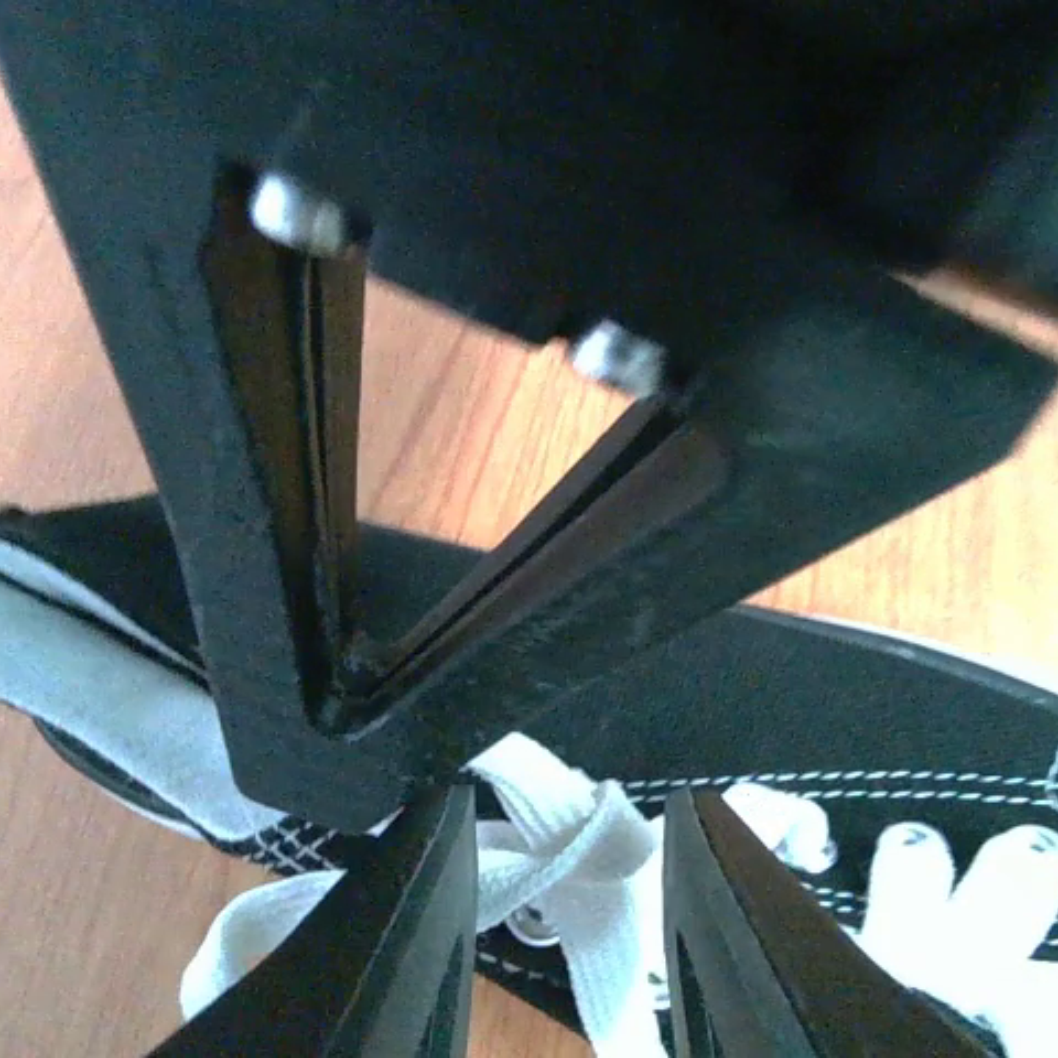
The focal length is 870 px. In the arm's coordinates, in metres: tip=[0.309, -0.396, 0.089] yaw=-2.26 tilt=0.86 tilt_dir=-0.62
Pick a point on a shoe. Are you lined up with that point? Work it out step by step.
Shoe: pixel (1026, 849)
Going straight down, the gripper lands at: (581, 854)
Gap right in the picture: about 0.062 m
Gap up in the picture: about 0.002 m
Picture right, in the arm's axes = (cos(yaw), sin(yaw)) = (cos(-2.26), sin(-2.26)) = (-0.636, -0.772)
Picture up, in the arm's axes = (-sin(yaw), cos(yaw)) = (0.772, -0.636)
Move = gap right * picture right + gap up * picture up = 0.062 * (-0.636, -0.772) + 0.002 * (0.772, -0.636) = (-0.038, -0.049) m
Goal = tip + move = (0.309, -0.396) + (-0.038, -0.049) = (0.271, -0.445) m
Length of the move = sqrt((-0.038)^2 + (-0.049)^2) = 0.062 m
Lined up (within 0.02 m)? 0.062 >= 0.02, so no
